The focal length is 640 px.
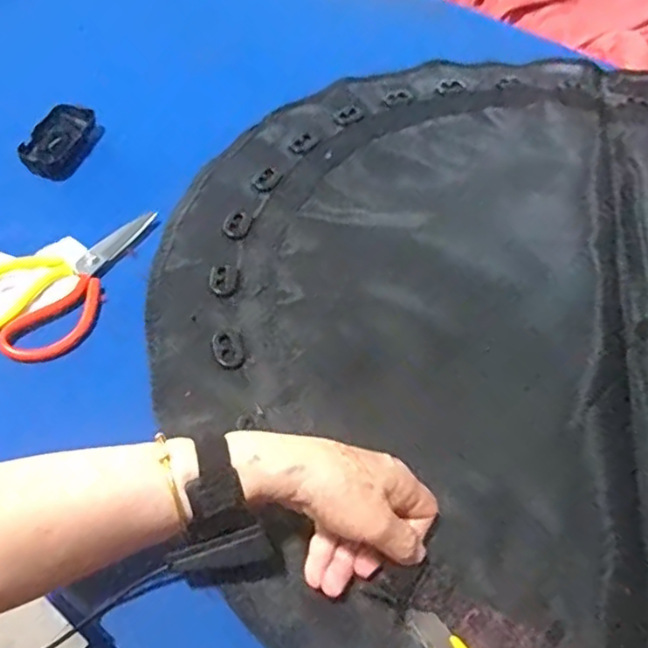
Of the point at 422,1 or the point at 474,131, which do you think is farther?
the point at 422,1

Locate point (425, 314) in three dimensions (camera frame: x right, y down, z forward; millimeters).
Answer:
(92, -8, 625)

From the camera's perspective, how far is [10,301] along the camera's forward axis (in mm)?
548

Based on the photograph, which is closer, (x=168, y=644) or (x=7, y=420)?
(x=168, y=644)

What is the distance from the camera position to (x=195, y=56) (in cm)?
118.1

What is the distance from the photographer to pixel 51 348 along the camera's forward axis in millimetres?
532

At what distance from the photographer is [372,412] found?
0.550 meters

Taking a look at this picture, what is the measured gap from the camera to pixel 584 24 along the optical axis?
154.2 centimetres

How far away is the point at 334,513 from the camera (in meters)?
0.408

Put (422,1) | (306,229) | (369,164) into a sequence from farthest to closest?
1. (422,1)
2. (369,164)
3. (306,229)

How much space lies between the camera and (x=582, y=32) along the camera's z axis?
1.529 metres

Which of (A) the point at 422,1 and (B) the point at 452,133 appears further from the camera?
(A) the point at 422,1

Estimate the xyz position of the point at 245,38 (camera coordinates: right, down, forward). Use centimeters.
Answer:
(-15.4, -53.9, 121.4)

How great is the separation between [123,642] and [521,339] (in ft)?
1.444

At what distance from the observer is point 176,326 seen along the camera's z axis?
0.575m

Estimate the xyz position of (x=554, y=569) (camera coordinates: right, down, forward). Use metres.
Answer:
(0.168, 0.185, 0.503)

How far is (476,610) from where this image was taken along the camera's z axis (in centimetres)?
45.8

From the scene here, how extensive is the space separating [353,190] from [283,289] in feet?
0.575

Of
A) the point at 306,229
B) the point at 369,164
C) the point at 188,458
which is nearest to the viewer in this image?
the point at 188,458

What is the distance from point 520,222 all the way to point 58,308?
0.506m

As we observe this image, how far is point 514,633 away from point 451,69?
0.725m

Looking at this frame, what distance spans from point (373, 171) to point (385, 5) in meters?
0.629

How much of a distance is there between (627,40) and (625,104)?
0.656m
